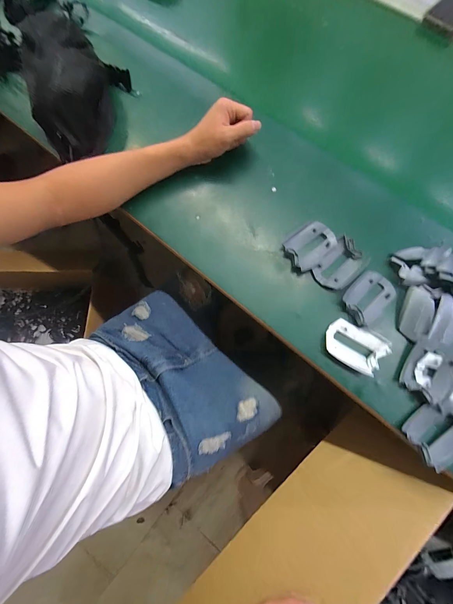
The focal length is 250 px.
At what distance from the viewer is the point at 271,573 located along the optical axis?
376mm

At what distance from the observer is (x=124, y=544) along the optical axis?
84.3 cm

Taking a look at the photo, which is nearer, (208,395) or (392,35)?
(208,395)

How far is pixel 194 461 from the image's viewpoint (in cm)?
41.1

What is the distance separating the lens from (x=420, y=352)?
34.5 centimetres

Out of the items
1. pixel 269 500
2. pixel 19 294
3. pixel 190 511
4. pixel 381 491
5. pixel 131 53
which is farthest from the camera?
pixel 19 294

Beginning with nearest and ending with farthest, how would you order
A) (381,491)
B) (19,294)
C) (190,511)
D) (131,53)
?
(381,491) < (131,53) < (190,511) < (19,294)

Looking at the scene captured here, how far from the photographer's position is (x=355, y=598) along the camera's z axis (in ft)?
1.048

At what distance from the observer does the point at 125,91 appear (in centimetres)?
46.3

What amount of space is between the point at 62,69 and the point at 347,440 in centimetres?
77.6

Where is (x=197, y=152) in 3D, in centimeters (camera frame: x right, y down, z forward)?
(-4.4, -23.2, 38.9)

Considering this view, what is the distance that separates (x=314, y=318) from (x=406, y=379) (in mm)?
142

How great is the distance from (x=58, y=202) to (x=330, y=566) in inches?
25.34

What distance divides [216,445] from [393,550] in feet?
0.894

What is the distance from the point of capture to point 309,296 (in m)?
0.383

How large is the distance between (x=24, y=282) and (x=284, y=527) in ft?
3.653

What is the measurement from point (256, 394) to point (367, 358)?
0.708 feet

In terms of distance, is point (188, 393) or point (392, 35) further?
point (392, 35)

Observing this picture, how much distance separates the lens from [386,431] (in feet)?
1.391

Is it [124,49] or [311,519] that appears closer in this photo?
[311,519]

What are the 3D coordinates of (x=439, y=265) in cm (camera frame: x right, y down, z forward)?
(28.8, -4.9, 34.0)

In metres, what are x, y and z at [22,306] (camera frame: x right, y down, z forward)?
(-0.857, 0.019, 1.052)

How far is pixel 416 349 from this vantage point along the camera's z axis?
34.7 cm
